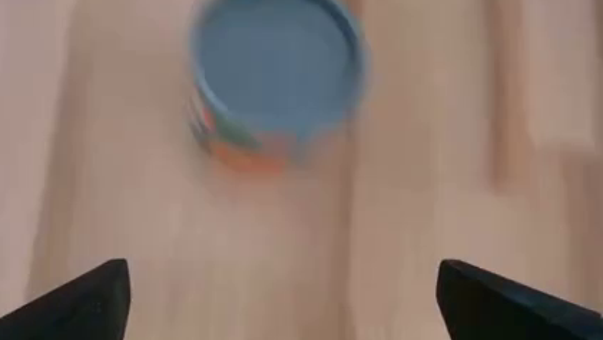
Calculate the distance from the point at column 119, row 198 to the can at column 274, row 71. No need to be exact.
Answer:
9 cm.
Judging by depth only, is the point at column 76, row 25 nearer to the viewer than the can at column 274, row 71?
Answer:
No.
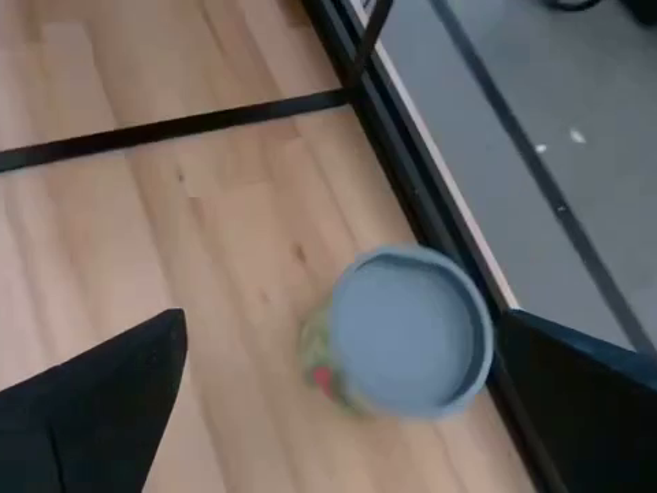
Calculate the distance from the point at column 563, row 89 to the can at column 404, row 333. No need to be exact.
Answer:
132 cm.
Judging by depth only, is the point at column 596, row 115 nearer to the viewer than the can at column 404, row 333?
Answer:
No.
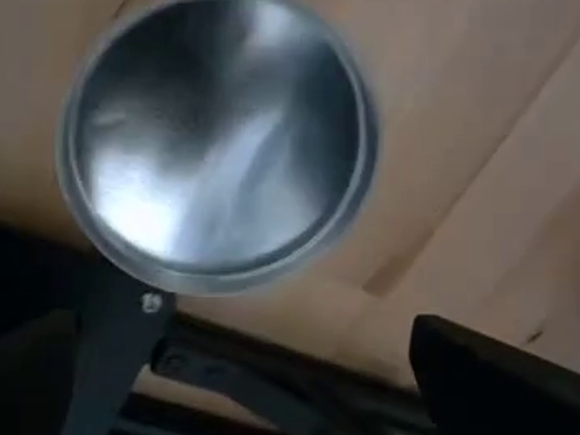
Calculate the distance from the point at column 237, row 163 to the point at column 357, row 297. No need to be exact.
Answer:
16 cm.
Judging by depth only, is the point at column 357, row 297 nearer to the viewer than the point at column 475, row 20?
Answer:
No.
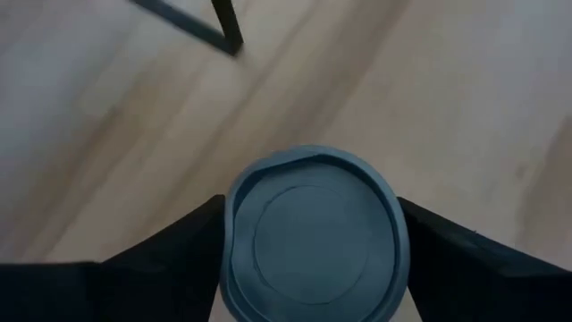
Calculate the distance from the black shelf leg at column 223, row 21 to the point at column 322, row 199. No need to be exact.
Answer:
12 cm.
